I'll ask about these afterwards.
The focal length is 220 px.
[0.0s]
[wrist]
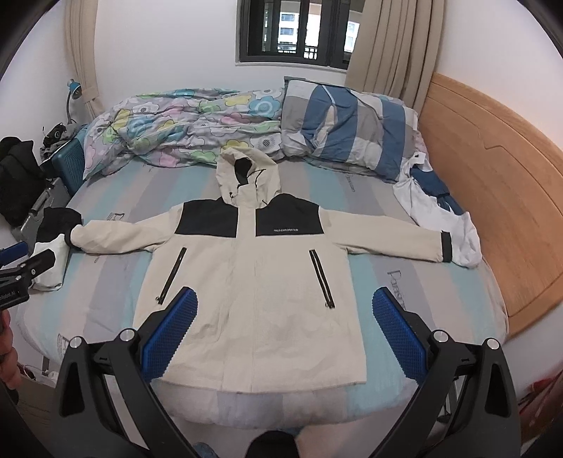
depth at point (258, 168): 89.4 centimetres
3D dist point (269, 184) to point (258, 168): 12.9 centimetres
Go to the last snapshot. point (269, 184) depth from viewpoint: 81.7 centimetres
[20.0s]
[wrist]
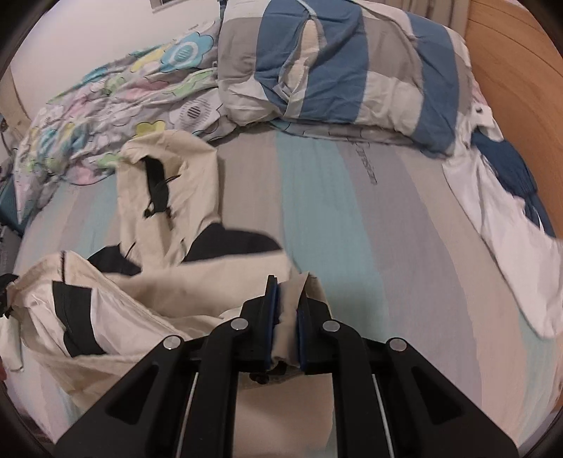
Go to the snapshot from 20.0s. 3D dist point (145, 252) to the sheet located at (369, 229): 39.8 centimetres
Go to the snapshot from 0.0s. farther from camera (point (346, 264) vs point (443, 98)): Point (443, 98)
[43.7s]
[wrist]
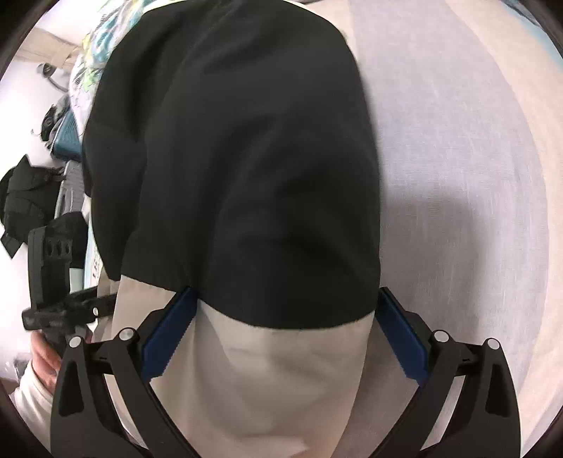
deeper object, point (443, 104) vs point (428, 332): Point (443, 104)
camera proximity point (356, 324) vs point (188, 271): Point (356, 324)
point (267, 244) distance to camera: 8.5 centimetres
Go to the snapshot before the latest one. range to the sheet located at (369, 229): 36.0 centimetres
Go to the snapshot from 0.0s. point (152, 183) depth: 85.4 centimetres
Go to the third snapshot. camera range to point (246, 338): 8.8 centimetres
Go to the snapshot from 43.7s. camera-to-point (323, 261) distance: 8.5 centimetres
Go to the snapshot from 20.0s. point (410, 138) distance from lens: 43.7 centimetres
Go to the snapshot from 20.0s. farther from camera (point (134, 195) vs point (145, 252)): Point (134, 195)
